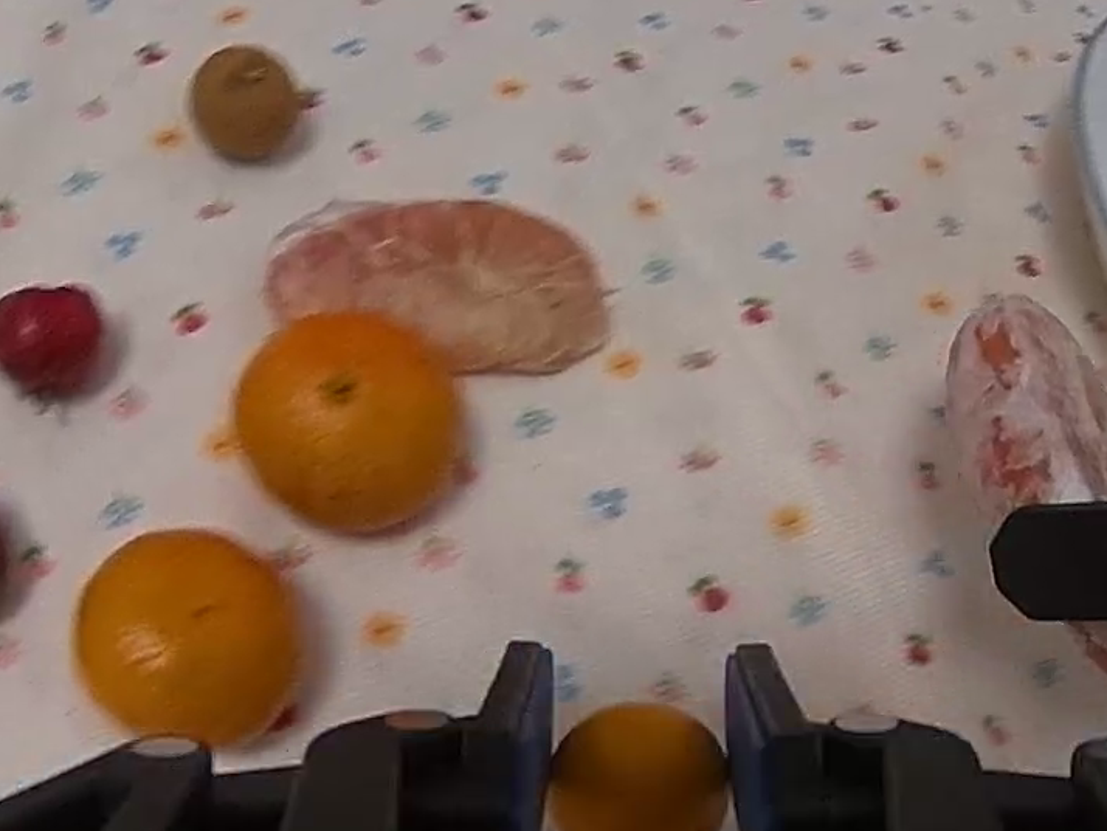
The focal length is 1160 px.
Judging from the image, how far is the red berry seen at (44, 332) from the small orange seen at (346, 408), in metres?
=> 0.07
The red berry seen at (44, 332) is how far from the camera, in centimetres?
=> 20
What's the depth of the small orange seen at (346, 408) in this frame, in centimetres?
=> 20
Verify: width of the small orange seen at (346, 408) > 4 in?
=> no
